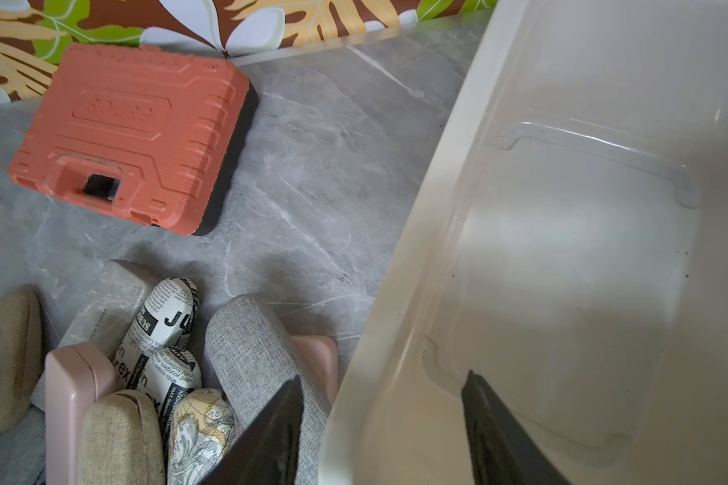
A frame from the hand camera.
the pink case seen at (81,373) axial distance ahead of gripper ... 3.8 inches.
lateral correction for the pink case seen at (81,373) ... Left.
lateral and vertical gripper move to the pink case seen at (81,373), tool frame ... Left: 9.9 inches, down: 4.4 inches.
